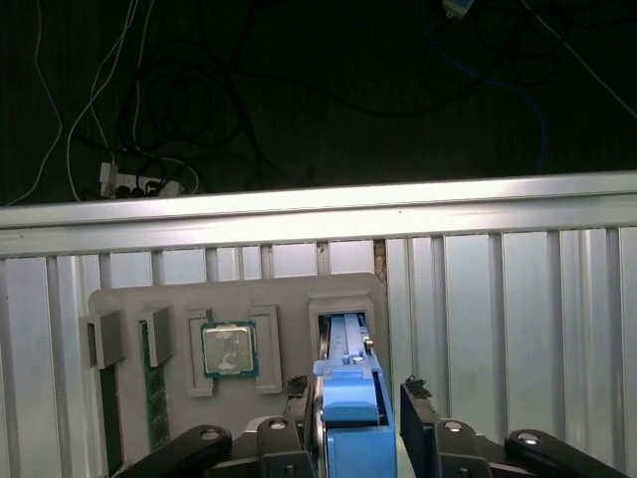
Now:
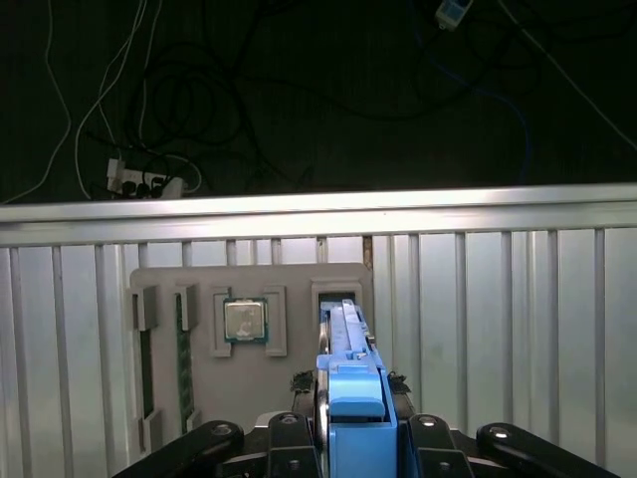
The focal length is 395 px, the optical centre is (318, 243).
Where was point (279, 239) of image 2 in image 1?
[270, 246]
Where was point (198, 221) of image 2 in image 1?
[171, 226]
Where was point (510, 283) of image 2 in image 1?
[558, 295]
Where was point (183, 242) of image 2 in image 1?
[153, 252]
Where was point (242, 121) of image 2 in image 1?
[240, 121]
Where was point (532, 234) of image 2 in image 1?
[586, 233]
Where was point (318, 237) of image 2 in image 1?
[317, 242]
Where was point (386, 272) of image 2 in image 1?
[404, 284]
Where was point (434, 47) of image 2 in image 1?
[441, 37]
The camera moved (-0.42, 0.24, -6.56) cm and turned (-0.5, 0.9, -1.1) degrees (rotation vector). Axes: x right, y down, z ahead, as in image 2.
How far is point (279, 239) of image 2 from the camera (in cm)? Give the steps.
Match in image 1: (270, 246)
Lens distortion: small
Without the rotation = (270, 246) rotated by (0.5, -0.9, 1.1) degrees = (264, 242)
Parallax in x = 264 − 279 = -15 px
Pixels from centre = 264 − 318 = -54 px
Depth = (focal length × move right − pixels from centre × move ahead) / parallax = (395 × (-0.42) − (-54) × (-6.56)) / (-15) = (-165.9 − 354.24) / (-15) = -520.14 / (-15) = 34.7 cm
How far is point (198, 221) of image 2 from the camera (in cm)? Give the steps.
Match in image 1: (171, 226)
Lens distortion: small
Without the rotation = (171, 226) rotated by (0.5, -0.9, 1.1) degrees = (164, 220)
Parallax in x = 164 − 198 = -34 px
Pixels from centre = 164 − 318 = -154 px
Depth = (focal length × move right − pixels from centre × move ahead) / parallax = (395 × (-0.42) − (-154) × (-6.56)) / (-34) = (-165.9 − 1010.24) / (-34) = -1176.14 / (-34) = 34.6 cm
